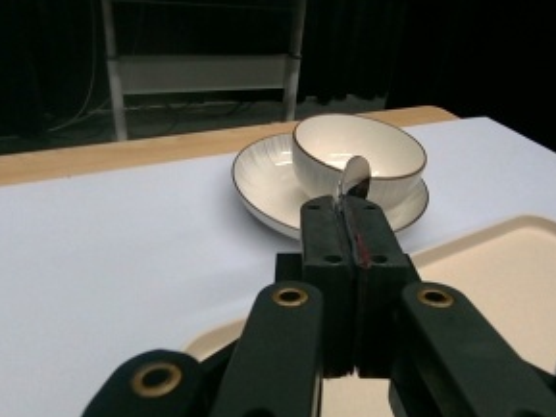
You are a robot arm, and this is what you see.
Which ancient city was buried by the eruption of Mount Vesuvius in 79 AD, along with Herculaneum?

Pompeii

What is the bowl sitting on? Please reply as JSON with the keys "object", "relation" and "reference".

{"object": "bowl", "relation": "on", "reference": "dish"}

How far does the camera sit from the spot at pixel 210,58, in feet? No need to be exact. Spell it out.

Six feet.

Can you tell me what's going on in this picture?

A dark gripper holds a shiny metal object over a table with a beige tray and a white bowl resting on a matching dish.

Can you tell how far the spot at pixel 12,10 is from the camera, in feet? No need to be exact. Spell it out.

Four feet.

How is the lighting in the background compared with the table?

Much darker than the table

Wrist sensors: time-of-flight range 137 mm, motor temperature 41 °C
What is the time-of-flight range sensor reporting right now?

137 mm

